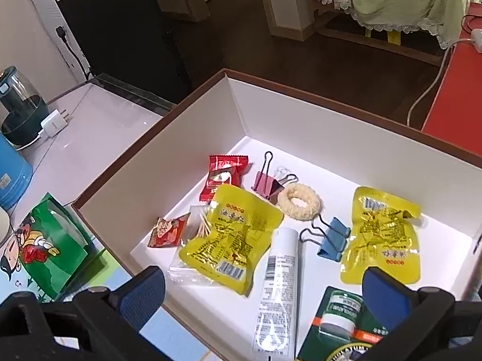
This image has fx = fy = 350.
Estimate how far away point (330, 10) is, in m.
2.059
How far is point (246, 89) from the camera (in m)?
0.410
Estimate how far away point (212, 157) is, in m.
0.454
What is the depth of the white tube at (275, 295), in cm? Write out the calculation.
Physical size ≈ 3.7 cm
Opposite edges: (260, 294), (298, 297)
Size in the image = √((298 - 260)² + (297 - 294)²) = 38 px
Depth = focal length × physical size / size in the image = 350 × 3.7 / 38 = 34.1 cm
